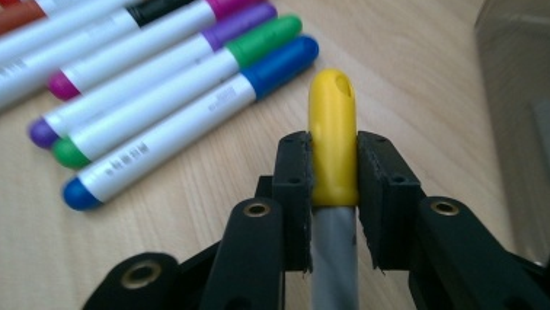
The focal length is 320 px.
[request] Putting the yellow marker at (331, 93) into the spot the blue-capped marker at (120, 168) currently occupies means moving it which way in the image, right or left?
[reply] left
[request] If a divider is placed between the blue-capped marker at (120, 168) and the yellow marker at (331, 93), on which side of it in the image does the yellow marker at (331, 93) end up, left or right?
[reply] right
